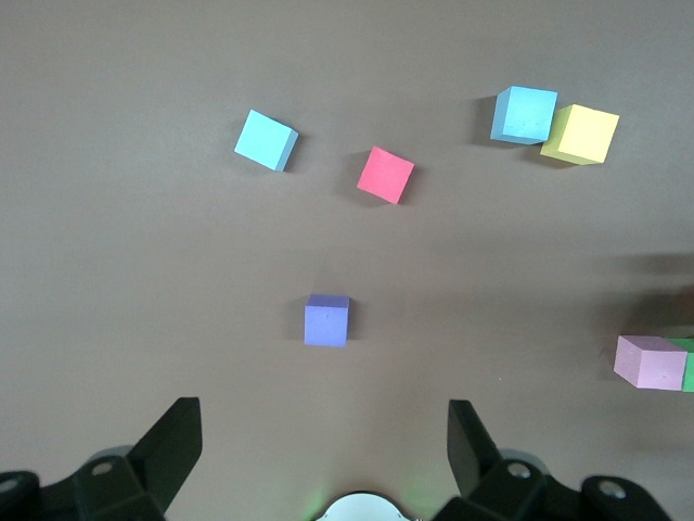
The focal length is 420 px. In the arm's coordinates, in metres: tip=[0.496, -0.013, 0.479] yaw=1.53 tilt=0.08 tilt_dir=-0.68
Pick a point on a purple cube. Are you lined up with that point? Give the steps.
Purple cube: pixel (326, 314)
Where the gripper would land: (358, 258)
Gap right in the image ≈ -0.044 m
Gap up in the image ≈ -0.072 m
Image right, in the arm's axes = (cos(yaw), sin(yaw)) = (cos(1.53), sin(1.53)) = (0.041, 0.999)
Image up, in the arm's axes = (-sin(yaw), cos(yaw)) = (-0.999, 0.041)
Move = gap right · image right + gap up · image up = -0.044 · (0.041, 0.999) + (-0.072) · (-0.999, 0.041) = (0.070, -0.047) m
Goal = tip + move = (0.496, -0.013) + (0.070, -0.047) = (0.566, -0.060) m
Length of the move = √(0.070² + (-0.047)²) = 0.084 m
Lined up (within 0.02 m)? 0.084 ≥ 0.02, so no
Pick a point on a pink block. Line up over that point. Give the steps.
Pink block: pixel (386, 173)
Where the gripper would land: (358, 258)
Gap right in the image ≈ 0.041 m
Gap up in the image ≈ 0.123 m
Image right, in the arm's axes = (cos(yaw), sin(yaw)) = (cos(1.53), sin(1.53)) = (0.041, 0.999)
Image up, in the arm's axes = (-sin(yaw), cos(yaw)) = (-0.999, 0.041)
Move = gap right · image right + gap up · image up = 0.041 · (0.041, 0.999) + 0.123 · (-0.999, 0.041) = (-0.121, 0.046) m
Goal = tip + move = (0.496, -0.013) + (-0.121, 0.046) = (0.375, 0.033) m
Length of the move = √((-0.121)² + 0.046²) = 0.129 m
Lined up before the move (within 0.02 m)? 0.129 ≥ 0.02, so no
